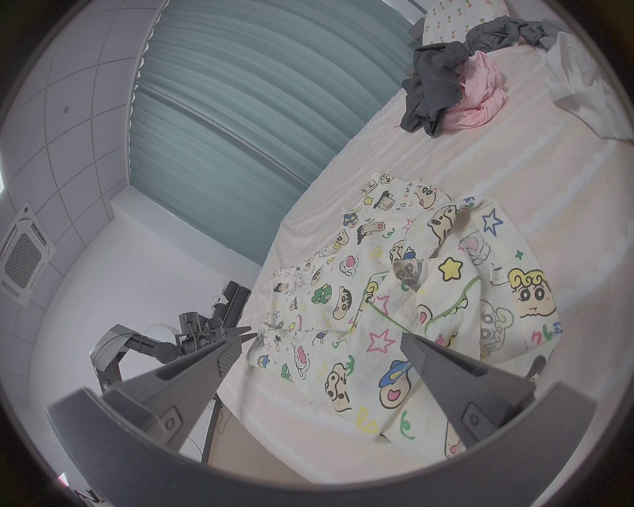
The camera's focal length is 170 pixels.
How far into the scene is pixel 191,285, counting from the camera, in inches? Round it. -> approx. 78 in
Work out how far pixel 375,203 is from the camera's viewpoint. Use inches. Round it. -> approx. 13 in
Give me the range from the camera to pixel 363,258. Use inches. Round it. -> approx. 10 in
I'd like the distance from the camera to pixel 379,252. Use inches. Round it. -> approx. 10 in
